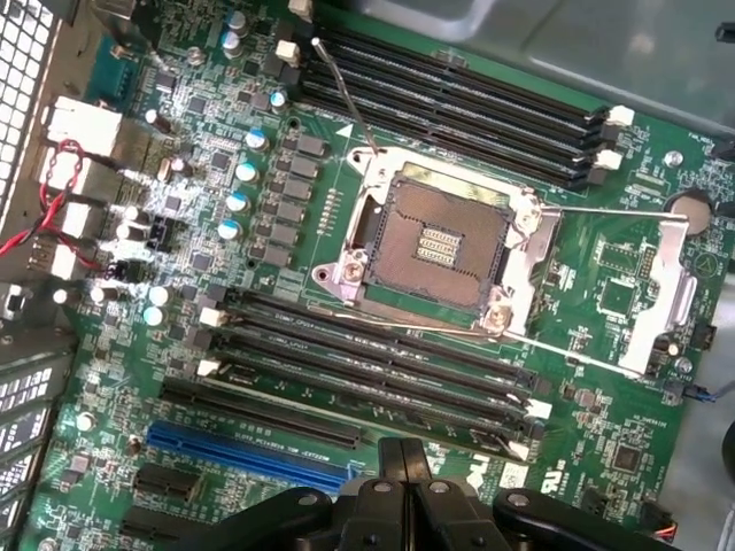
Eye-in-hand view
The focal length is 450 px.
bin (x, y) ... Bin not found.
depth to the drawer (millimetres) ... Not found.
CPU socket position in the image ... x=442, y=247
camera-to-surface at x=299, y=498 distance (millimetres) ... 96
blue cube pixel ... Blue cube not found.
distance from camera to the surface at x=571, y=374 (millimetres) ... 218
